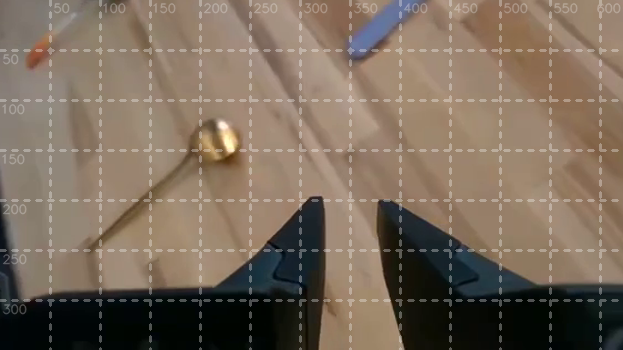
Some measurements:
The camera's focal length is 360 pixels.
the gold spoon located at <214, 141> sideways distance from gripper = 0.102 meters to the left
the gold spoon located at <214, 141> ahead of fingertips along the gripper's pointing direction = 0.181 meters
